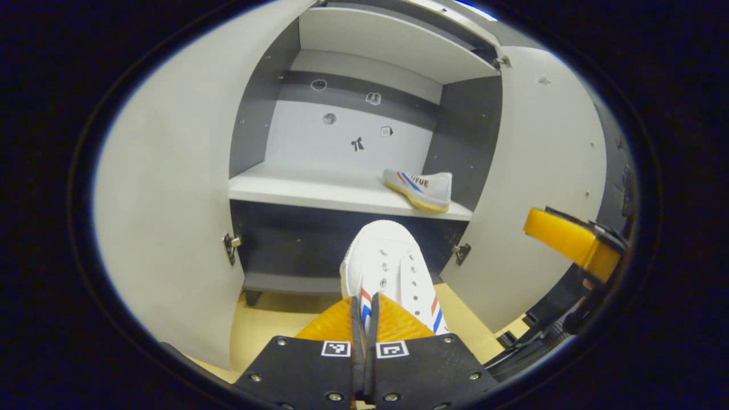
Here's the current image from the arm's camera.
<question>Looking at this photo, what's the depth of the point at (338, 338)? Give it in cm. Round it.</question>
<answer>7 cm</answer>
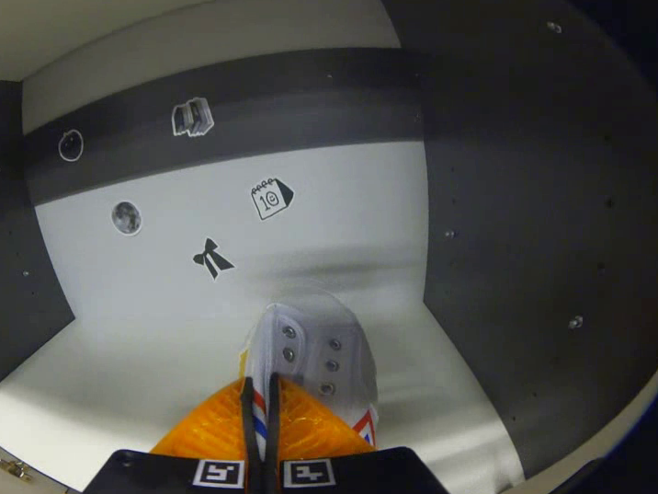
<question>Looking at this photo, what's the depth of the point at (118, 351)? Give it in cm. Round it.</question>
<answer>25 cm</answer>
